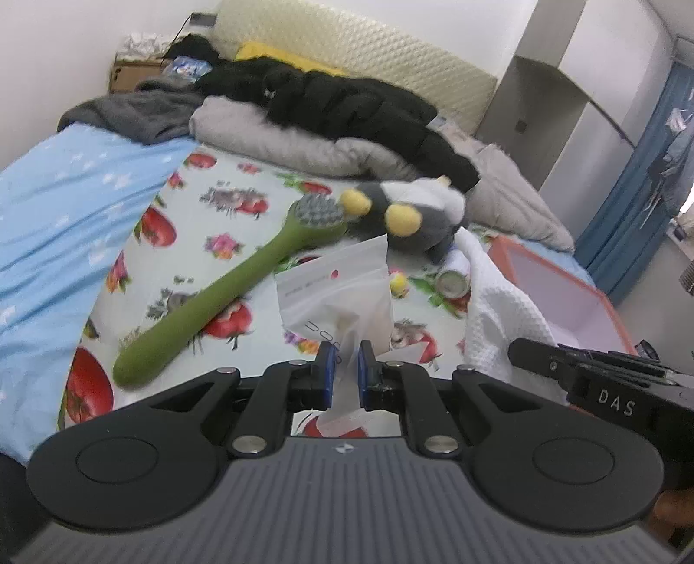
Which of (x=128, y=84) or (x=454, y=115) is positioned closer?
(x=128, y=84)

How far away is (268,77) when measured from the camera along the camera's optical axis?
2.380 ft

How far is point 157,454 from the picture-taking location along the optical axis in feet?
0.16

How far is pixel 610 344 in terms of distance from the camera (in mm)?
455

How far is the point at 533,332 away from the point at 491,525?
175 mm

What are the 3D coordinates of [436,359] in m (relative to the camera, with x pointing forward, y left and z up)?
(0.415, -0.122, -0.116)

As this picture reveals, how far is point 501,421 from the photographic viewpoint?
0.204 feet

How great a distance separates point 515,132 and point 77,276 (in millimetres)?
2535

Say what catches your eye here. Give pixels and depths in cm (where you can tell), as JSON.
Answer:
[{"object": "long green brush", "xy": [234, 286], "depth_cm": 36.8}, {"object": "clear plastic bag", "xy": [338, 291]}, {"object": "blue blanket", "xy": [57, 217]}, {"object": "towel", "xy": [499, 321], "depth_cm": 19.2}, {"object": "tomato-print sheet", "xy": [187, 260], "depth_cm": 39.4}]

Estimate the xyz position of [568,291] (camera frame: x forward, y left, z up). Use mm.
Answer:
(540, -446, -37)

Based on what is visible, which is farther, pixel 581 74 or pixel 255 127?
pixel 581 74

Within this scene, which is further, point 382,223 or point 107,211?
point 382,223

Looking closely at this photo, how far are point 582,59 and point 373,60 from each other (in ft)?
4.30

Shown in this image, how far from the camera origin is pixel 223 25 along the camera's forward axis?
141.1 cm

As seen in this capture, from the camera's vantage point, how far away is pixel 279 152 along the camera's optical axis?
0.69 metres

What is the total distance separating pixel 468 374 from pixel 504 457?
0.04 metres

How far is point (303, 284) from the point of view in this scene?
0.15 meters

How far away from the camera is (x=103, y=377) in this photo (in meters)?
0.22
